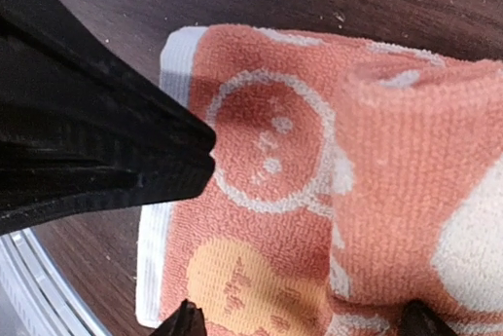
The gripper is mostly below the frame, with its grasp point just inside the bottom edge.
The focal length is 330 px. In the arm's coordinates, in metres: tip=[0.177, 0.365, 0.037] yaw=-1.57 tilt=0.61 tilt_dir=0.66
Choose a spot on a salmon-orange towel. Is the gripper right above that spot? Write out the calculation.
Salmon-orange towel: at (382, 179)
Going straight down, the gripper lands at: (316, 304)
Error right in the image ≈ 0.028 m
Error up in the image ≈ 0.045 m
Image right, in the arm's axes = (cos(yaw), sin(yaw)) = (cos(-1.57), sin(-1.57)) = (0.001, -1.000)
Image up, in the arm's axes = (-sin(yaw), cos(yaw)) = (1.000, 0.001)
Move = error right × image right + error up × image up = 0.028 × (0.001, -1.000) + 0.045 × (1.000, 0.001) = (0.045, -0.028) m
Target = tip + move = (0.177, 0.365) + (0.045, -0.028) = (0.222, 0.337) m
Length of the move = √(0.045² + (-0.028)²) = 0.053 m
Lined up (within 0.02 m)? 0.053 ≥ 0.02, so no
